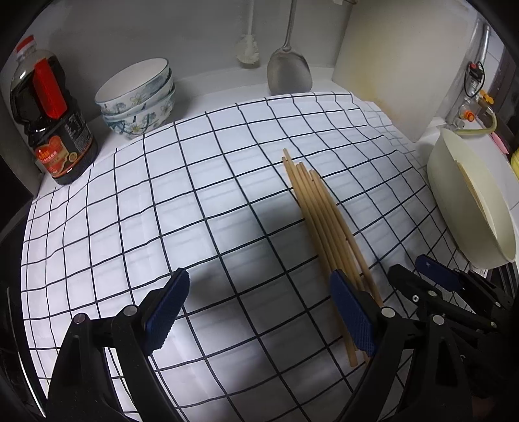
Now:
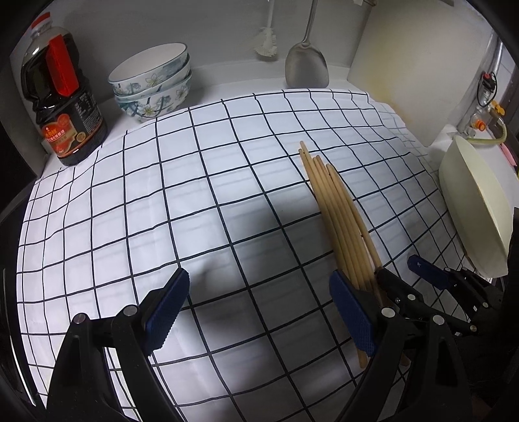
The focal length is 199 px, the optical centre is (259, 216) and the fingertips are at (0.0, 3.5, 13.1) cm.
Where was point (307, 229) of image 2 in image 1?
[292, 236]
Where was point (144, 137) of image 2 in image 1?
[133, 154]
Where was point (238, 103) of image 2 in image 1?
[221, 114]
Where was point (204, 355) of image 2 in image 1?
[200, 359]
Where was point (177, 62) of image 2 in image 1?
[159, 79]
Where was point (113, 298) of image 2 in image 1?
[114, 309]
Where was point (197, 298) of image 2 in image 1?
[190, 306]
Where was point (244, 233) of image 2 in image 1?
[231, 244]
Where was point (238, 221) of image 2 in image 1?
[225, 233]
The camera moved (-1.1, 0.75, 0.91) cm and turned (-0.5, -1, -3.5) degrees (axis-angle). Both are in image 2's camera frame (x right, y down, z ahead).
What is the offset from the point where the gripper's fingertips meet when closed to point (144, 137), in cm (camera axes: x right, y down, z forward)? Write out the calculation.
Same point in image 1: (133, 154)
Lens distortion: too large to triangulate
Depth ≈ 20.6 cm
Right of the camera ≈ -14.4 cm
Down from the camera ≈ -9.9 cm
Offset = (right, down, depth) − fingertips = (-14.4, -9.9, 20.6) − (0.0, 3.5, 13.1) = (-14.4, -13.4, 7.5) cm
Is that point where the fingertips would close? no
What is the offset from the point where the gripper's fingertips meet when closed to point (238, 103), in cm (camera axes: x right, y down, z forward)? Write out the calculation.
Same point in image 1: (221, 114)
Lens distortion: too large to triangulate
Depth ≈ 24.1 cm
Right of the camera ≈ -2.9 cm
Down from the camera ≈ -15.5 cm
Offset = (right, down, depth) − fingertips = (-2.9, -15.5, 24.1) − (0.0, 3.5, 13.1) = (-2.9, -19.0, 11.0) cm
Is that point where the fingertips would close? no
